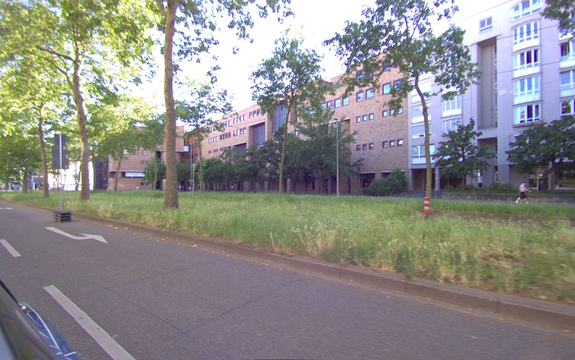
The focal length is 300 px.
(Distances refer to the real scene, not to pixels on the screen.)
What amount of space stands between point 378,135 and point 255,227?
1568 inches

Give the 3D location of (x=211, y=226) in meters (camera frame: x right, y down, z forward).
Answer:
(-2.00, 1.29, 8.31)

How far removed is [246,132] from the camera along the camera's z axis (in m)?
75.5

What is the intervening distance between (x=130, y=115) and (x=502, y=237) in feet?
153

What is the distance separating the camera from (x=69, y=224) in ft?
39.7

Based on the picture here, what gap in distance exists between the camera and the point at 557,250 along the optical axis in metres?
5.02

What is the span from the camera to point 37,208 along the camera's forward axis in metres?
20.7

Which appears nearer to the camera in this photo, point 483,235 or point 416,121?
point 483,235

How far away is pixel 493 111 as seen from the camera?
34491 mm

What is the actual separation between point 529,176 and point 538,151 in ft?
25.8

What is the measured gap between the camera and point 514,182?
32965mm

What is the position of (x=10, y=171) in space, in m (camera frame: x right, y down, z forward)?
(-27.75, -0.77, 30.47)

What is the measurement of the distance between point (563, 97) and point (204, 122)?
35.3 metres

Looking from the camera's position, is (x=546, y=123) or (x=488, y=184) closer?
(x=546, y=123)

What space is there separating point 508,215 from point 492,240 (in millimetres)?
8692

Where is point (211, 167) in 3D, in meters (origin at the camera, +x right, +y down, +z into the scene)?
(-12.04, -1.84, 50.43)

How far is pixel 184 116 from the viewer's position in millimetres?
11933

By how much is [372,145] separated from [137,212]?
125 ft

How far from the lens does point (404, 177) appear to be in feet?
147

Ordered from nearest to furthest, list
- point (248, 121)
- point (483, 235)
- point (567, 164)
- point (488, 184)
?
point (483, 235) < point (567, 164) < point (488, 184) < point (248, 121)

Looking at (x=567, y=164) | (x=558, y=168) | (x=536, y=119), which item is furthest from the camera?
(x=536, y=119)

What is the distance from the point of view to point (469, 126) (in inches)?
1361
